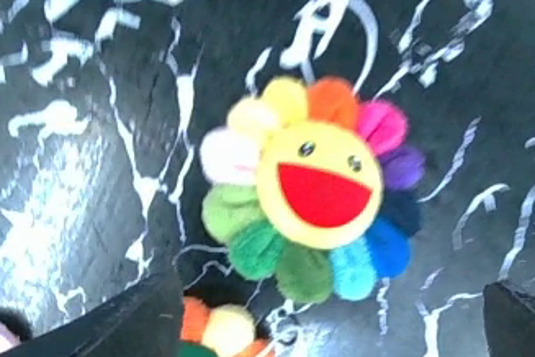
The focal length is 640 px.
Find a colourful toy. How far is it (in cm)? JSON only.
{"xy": [310, 205], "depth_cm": 19.1}
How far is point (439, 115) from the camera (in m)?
0.220
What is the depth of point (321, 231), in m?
0.192
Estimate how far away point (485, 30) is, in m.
0.221
